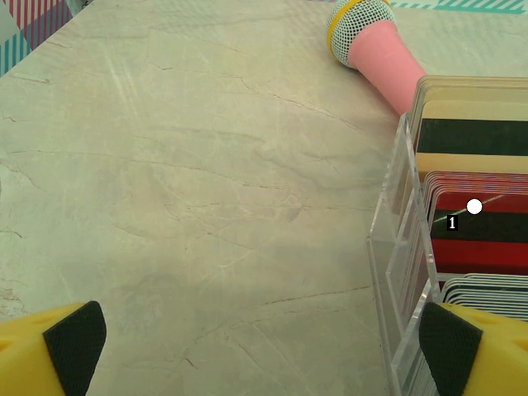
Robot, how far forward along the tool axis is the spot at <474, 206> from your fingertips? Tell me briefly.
Approx. 1.0 in.
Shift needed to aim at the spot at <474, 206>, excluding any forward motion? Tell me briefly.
Adjust 2.8 in to the right and 0.9 in up.
